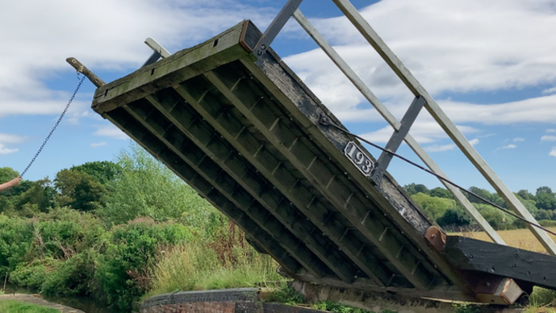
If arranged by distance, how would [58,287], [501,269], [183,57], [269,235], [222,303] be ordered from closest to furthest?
[183,57], [501,269], [269,235], [222,303], [58,287]

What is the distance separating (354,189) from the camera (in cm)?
595

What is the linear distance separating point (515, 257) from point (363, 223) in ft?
5.34

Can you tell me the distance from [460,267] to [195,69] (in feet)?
11.4

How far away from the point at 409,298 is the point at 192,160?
323cm

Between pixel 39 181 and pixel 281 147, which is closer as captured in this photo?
pixel 281 147

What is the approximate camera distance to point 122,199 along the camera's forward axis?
2293 cm

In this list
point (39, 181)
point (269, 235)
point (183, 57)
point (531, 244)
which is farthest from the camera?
point (39, 181)

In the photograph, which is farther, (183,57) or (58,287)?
(58,287)

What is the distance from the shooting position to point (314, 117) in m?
5.15

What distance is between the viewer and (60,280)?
16229 mm

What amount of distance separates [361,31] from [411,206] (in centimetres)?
184

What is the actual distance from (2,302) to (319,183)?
4873 mm

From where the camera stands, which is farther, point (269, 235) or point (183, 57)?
point (269, 235)

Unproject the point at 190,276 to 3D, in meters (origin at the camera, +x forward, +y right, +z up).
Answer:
(11.47, -1.78, -2.44)

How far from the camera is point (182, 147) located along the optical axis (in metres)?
6.58

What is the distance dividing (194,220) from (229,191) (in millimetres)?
11579

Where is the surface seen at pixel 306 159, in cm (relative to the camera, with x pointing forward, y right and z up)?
(564, 27, -3)

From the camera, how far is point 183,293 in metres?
10.5

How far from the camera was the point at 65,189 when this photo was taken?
131 ft

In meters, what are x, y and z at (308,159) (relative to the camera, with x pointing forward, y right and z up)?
(5.66, 0.30, -0.03)

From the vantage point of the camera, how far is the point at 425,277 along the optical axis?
6845 millimetres

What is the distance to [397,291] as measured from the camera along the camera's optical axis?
280 inches
